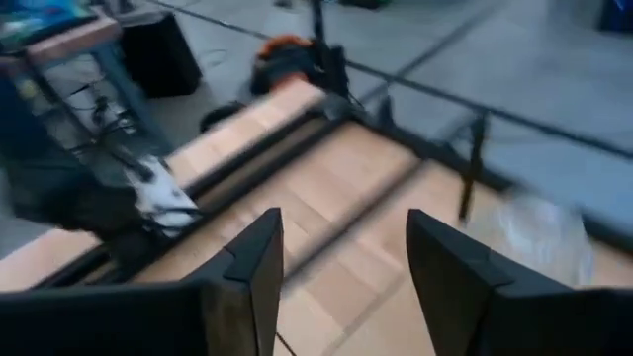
What's the camera's distance to the surface at (75, 201) (centimetres)? Leave out the unit. Answer: 32
What's the camera's distance to the surface at (597, 60) (centimetres)? Leave out the unit. Answer: 186
What's the camera's distance to the surface at (219, 67) (centimetres)? Leave out the unit. Answer: 228
